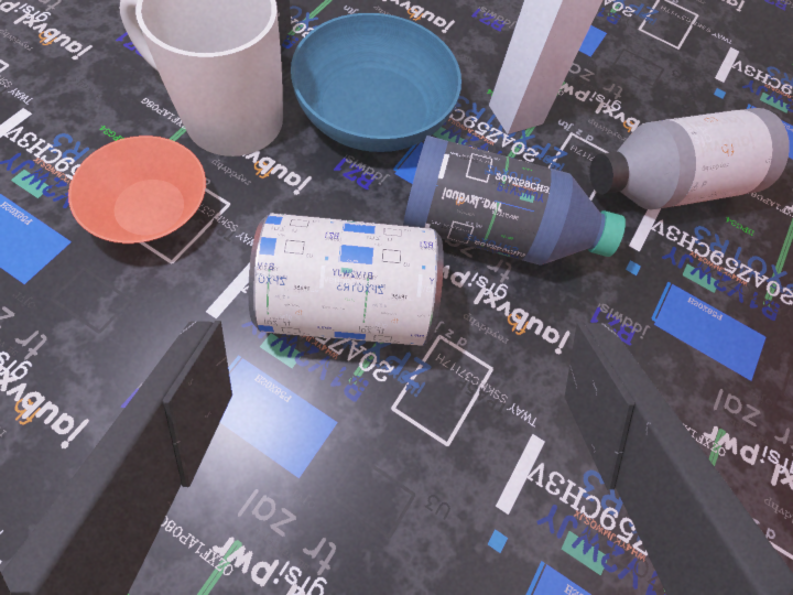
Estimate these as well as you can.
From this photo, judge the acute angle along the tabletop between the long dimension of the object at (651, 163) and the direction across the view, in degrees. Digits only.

14

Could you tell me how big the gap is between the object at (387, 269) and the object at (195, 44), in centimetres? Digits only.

8.8

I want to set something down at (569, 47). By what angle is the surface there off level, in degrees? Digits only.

90

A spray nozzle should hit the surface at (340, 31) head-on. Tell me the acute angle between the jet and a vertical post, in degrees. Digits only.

75

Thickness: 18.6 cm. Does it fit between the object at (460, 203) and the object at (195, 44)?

No

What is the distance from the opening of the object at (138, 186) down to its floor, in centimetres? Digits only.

2.3

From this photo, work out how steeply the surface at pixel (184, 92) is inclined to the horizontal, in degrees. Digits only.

87

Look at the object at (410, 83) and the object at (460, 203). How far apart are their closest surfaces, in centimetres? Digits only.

0.9

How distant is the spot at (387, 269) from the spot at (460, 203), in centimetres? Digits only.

7.9

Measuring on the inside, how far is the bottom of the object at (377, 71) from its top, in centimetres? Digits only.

3.6

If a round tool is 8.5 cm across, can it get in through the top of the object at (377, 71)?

Yes

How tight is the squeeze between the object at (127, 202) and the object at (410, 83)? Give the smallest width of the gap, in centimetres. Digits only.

8.5

